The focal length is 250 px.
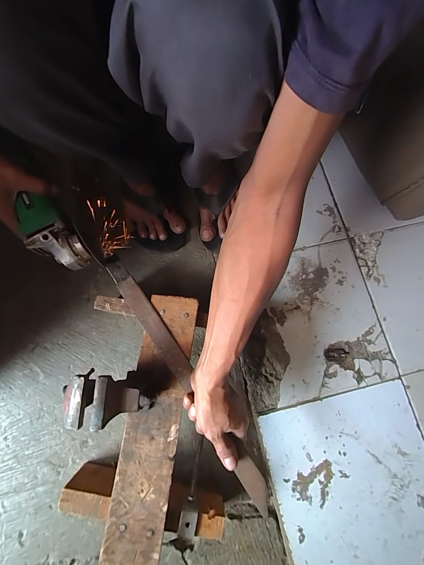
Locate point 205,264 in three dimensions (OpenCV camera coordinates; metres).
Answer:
(-0.015, -0.040, 0.552)

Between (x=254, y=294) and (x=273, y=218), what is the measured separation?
0.291 feet

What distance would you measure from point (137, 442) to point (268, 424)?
242 mm

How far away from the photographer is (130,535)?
13.62 inches

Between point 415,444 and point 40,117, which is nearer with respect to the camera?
point 40,117

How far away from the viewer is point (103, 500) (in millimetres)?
380

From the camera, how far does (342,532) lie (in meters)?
0.437

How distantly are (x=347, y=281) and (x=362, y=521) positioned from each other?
428mm

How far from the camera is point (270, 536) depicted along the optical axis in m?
0.448

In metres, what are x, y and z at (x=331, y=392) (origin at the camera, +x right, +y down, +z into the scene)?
(0.230, 0.212, 0.490)

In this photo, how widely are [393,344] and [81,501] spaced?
1.992ft

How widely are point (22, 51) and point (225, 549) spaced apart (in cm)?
68.7

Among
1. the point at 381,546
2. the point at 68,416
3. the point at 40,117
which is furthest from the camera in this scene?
the point at 381,546

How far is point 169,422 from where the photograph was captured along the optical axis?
379mm

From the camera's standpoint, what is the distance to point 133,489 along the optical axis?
0.358 meters

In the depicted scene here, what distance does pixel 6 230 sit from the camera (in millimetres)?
672

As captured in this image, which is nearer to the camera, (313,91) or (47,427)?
(313,91)

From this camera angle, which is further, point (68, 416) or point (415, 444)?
point (415, 444)

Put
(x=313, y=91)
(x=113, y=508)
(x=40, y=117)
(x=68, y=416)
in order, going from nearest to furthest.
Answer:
(x=313, y=91) < (x=40, y=117) < (x=68, y=416) < (x=113, y=508)

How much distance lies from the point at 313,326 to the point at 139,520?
423 millimetres

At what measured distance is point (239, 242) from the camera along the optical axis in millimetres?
292

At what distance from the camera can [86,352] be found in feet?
1.642

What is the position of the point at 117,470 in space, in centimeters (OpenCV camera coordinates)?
(-13.4, 26.7, 36.2)
